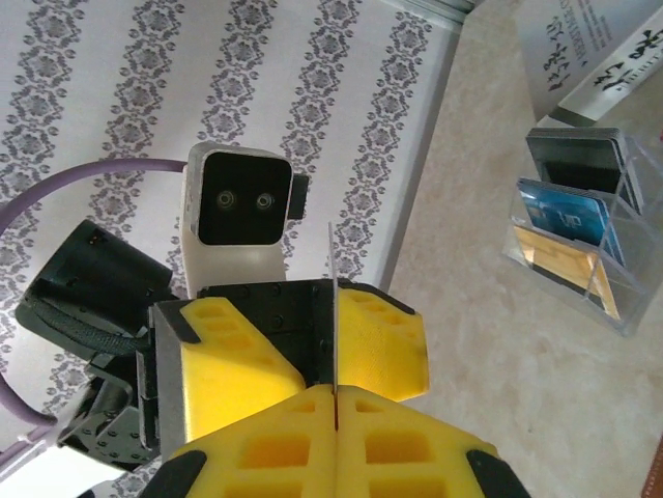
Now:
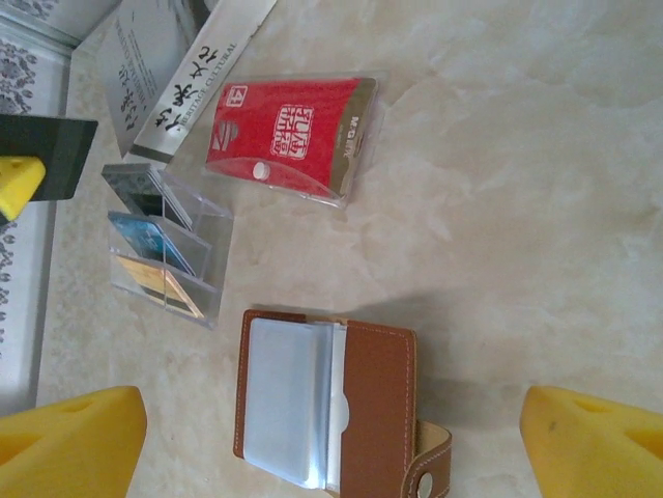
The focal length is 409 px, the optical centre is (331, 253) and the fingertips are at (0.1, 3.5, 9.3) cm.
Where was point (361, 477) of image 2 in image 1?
out of view
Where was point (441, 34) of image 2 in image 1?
out of view
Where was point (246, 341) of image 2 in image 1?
out of view
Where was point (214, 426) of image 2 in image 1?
[603, 449]
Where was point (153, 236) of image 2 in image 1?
[585, 213]
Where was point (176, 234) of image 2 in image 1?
[623, 218]
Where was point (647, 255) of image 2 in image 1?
out of view
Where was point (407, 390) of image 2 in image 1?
out of view
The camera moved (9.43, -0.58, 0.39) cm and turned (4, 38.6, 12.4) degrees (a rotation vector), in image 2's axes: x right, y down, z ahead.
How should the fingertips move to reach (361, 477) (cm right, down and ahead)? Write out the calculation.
In image 1: out of view, so can't triangulate
Depth by eye ≈ 21.4 cm
Right of the camera = (x - centre x) * depth / focal length = (361 - 331) * 21.4 / 409 = 1.6 cm
Down from the camera = (y - centre y) * depth / focal length = (477 - 253) * 21.4 / 409 = 11.7 cm
Offset = (right, down, depth) - fingertips = (1.6, 11.7, 21.4) - (0.1, 3.5, 9.3) = (1.5, 8.2, 12.1) cm
Between the fingers? no
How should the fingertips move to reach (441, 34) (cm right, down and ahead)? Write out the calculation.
In image 1: out of view, so can't triangulate
Depth by eye ≈ 22.7 cm
Right of the camera ≈ 6.2 cm
Down from the camera ≈ -12.3 cm
Offset = (right, down, depth) - fingertips = (6.2, -12.3, 22.7) - (0.1, 3.5, 9.3) = (6.1, -15.8, 13.4) cm
Between the fingers? no
